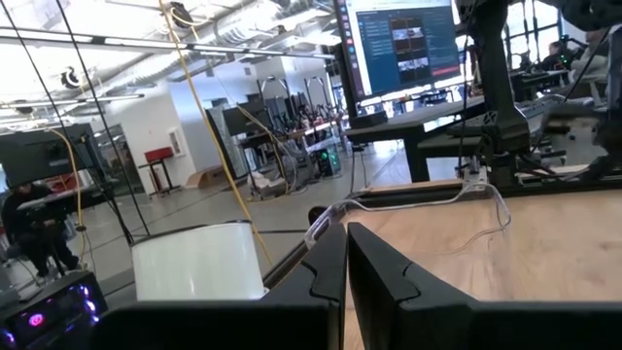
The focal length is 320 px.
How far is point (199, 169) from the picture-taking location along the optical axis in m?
5.925

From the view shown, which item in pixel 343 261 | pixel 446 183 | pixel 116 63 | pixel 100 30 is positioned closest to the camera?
pixel 343 261

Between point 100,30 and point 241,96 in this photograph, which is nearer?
point 100,30

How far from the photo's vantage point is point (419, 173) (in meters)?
1.212

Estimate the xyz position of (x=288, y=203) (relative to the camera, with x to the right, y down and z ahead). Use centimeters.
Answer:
(-33.1, 33.2, 410.7)

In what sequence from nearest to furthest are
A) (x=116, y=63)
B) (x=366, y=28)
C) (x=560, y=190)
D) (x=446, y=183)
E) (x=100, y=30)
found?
(x=560, y=190)
(x=446, y=183)
(x=366, y=28)
(x=100, y=30)
(x=116, y=63)

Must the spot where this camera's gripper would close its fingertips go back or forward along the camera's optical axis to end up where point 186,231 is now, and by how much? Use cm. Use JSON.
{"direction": "forward", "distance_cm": 13.2}

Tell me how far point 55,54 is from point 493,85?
19.369 feet

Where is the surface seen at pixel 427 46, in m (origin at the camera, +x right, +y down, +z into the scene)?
(0.513, -0.595, 1.412)

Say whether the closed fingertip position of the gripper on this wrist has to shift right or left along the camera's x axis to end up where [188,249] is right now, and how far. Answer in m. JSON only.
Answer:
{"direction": "left", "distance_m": 0.106}

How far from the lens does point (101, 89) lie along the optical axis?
529.3cm

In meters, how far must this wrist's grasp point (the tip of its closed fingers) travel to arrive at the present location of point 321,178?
4.867

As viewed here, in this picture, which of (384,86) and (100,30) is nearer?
(384,86)

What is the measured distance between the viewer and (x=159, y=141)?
5.829m

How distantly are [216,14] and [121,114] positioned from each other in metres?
2.602

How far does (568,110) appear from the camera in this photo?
390mm

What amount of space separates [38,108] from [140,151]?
163.2 cm

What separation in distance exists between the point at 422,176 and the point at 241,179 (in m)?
4.607

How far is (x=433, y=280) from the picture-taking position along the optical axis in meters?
0.065

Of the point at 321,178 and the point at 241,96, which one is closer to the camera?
the point at 321,178

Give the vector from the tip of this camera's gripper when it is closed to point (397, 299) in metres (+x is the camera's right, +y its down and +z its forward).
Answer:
(0.006, 0.004, -0.051)

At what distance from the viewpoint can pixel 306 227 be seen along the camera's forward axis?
3.105m

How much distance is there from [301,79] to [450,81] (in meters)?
4.451

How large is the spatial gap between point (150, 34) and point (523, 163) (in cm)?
543.3

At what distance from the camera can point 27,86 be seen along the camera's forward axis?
14.162 feet

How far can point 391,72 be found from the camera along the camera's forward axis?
4.308 ft

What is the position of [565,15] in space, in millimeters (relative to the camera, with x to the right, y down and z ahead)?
(336, -218, 416)
